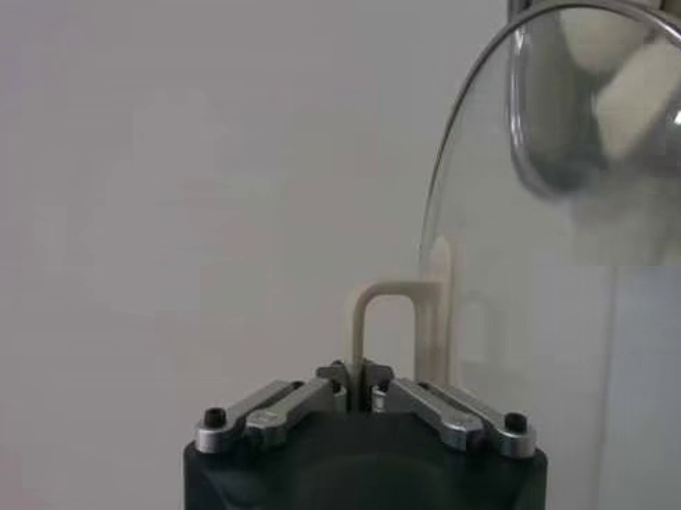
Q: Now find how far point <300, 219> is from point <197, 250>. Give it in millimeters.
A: 143
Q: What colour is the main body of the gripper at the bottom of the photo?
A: Black
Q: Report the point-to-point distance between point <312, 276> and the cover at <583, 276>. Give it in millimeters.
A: 342
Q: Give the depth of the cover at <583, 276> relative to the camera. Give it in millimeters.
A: 573
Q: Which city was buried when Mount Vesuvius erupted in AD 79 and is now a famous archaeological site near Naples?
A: Pompeii was buried by the eruption of Mount Vesuvius.
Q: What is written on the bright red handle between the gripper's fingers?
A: The handle is cream, with no visible writing.
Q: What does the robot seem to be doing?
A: Gripping a clear lid to move it
